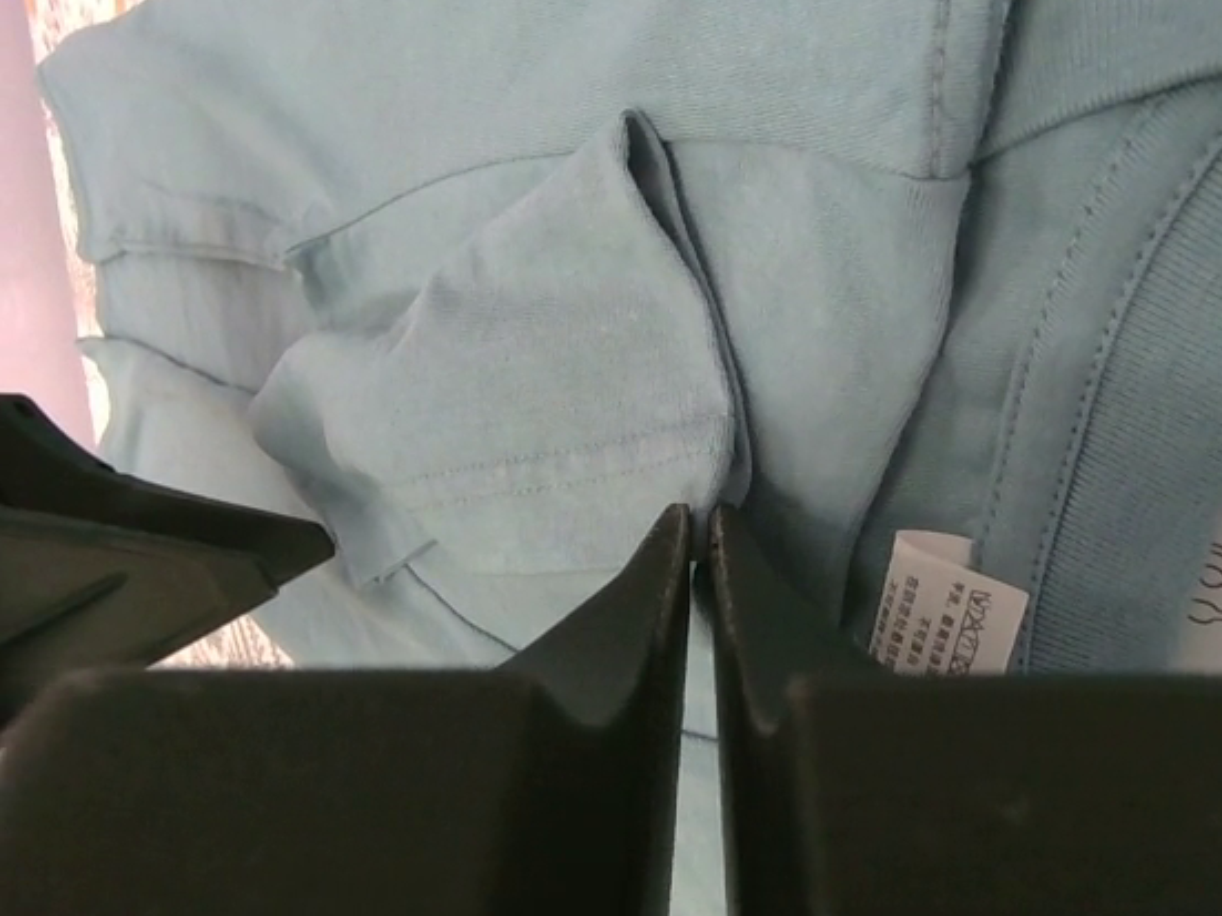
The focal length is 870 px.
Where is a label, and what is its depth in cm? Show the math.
Location: (945, 622)
Edges: (884, 594), (1018, 627)
Span in the image = √((1018 - 884)² + (627 - 594)²) = 138 px
Real span ≈ 1.9 cm
Depth = focal length · real span / span in the image = 870 · 1.9 / 138 = 12.0 cm
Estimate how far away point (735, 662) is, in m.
0.08
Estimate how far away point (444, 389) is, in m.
0.20
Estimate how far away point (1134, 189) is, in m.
0.10
